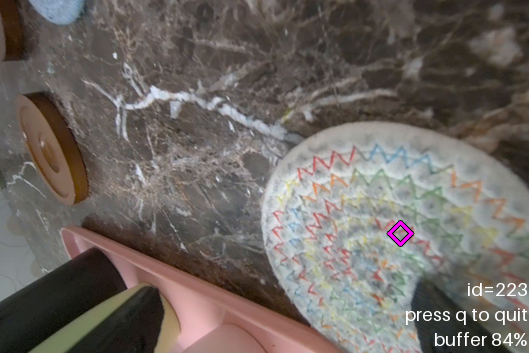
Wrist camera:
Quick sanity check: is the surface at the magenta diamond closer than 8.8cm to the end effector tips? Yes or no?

yes

